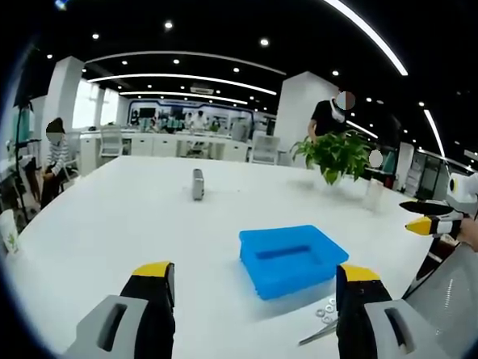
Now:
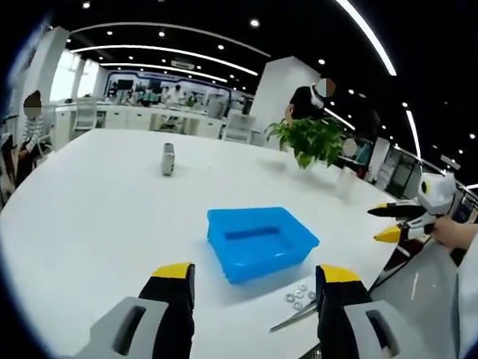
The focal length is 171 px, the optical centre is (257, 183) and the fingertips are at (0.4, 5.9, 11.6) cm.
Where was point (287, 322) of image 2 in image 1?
[317, 336]
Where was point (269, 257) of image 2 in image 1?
[298, 273]
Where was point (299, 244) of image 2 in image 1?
[329, 260]
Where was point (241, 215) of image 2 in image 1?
[272, 235]
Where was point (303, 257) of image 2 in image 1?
[333, 273]
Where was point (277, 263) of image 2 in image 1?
[307, 279]
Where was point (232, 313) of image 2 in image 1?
[263, 327]
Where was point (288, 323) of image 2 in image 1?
[317, 336]
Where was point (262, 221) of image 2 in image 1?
[292, 240]
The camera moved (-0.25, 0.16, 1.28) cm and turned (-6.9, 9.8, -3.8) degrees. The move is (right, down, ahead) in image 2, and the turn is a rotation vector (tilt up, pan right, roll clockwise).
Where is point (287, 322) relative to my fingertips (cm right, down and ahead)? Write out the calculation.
Match in image 1: (317, 336)
Lens distortion: too large to triangulate
Estimated depth ≈ 16.6 cm
Right of the camera ≈ 4.0 cm
Down from the camera ≈ 18.2 cm
From the fingertips = (right, down, depth) − fingertips = (4.0, 18.2, 16.6) − (0.4, 5.9, 11.6) = (3.6, 12.3, 5.0) cm
Between the fingers? no
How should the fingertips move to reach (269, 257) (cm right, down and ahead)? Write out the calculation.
Match in image 1: (298, 273)
Lens distortion: too large to triangulate
Estimated depth ≈ 21.5 cm
Right of the camera ≈ 1.6 cm
Down from the camera ≈ 9.9 cm
From the fingertips = (right, down, depth) − fingertips = (1.6, 9.9, 21.5) − (0.4, 5.9, 11.6) = (1.2, 4.0, 9.9) cm
Between the fingers? no
